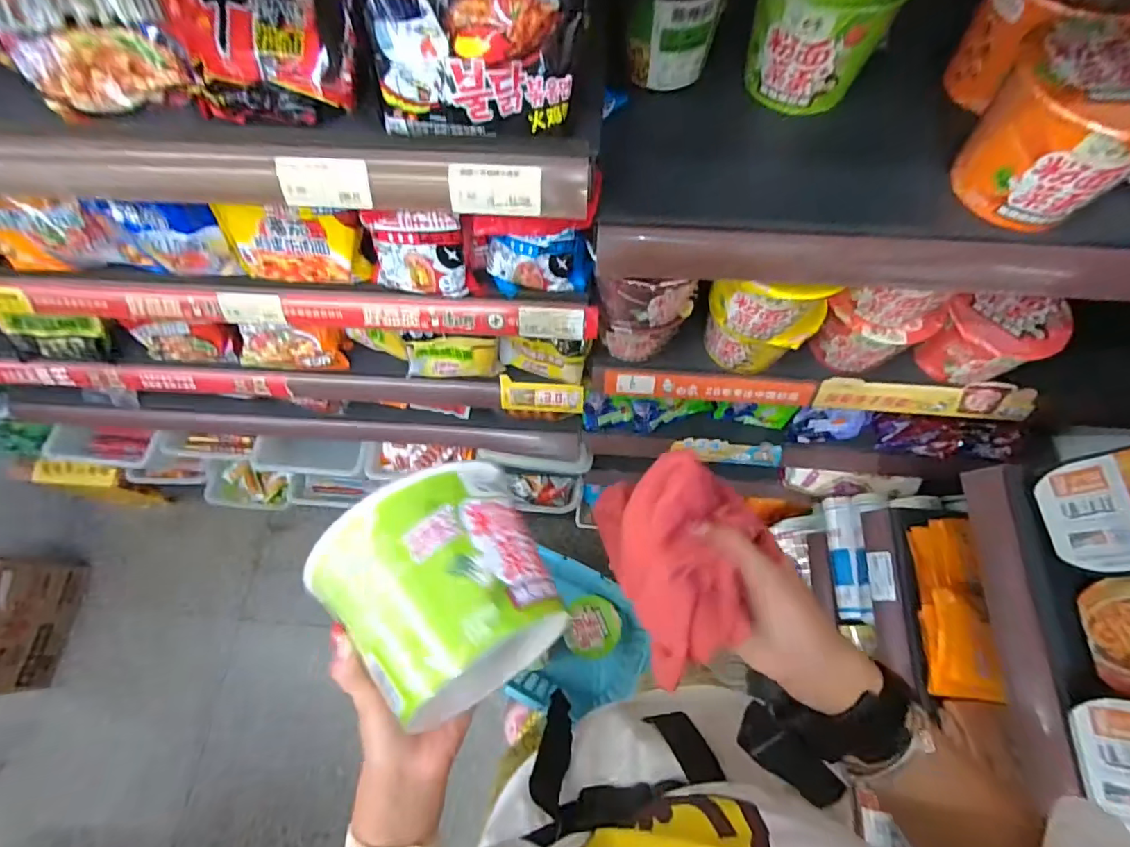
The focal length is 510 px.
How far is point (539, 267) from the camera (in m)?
0.567
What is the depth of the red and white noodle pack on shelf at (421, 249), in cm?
55.2
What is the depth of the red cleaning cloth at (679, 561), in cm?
31.3
